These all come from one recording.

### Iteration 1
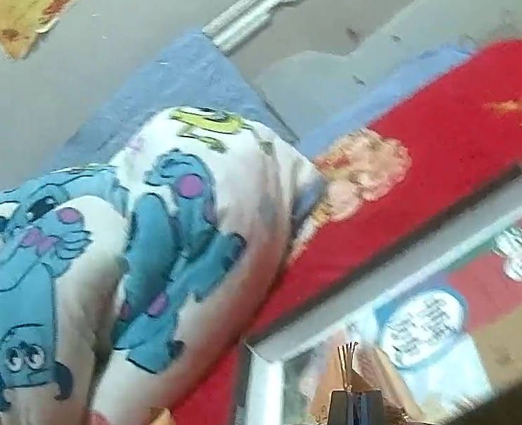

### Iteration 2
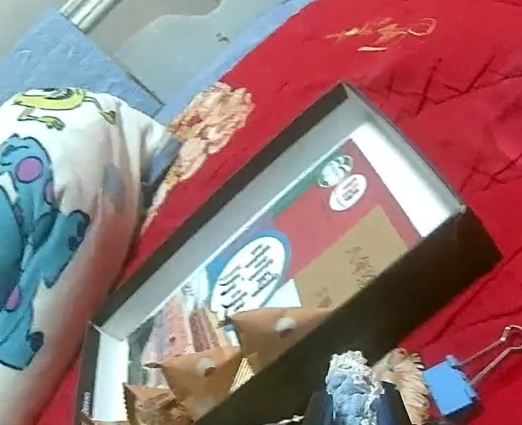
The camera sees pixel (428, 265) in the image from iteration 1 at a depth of 44.9 centimeters.
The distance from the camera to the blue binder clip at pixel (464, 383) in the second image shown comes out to 18.4 centimeters.
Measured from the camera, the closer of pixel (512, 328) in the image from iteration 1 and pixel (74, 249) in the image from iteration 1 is pixel (512, 328) in the image from iteration 1.
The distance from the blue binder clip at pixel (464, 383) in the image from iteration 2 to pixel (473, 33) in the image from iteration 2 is 26.2 centimeters.
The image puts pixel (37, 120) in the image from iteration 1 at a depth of 136.3 centimeters.
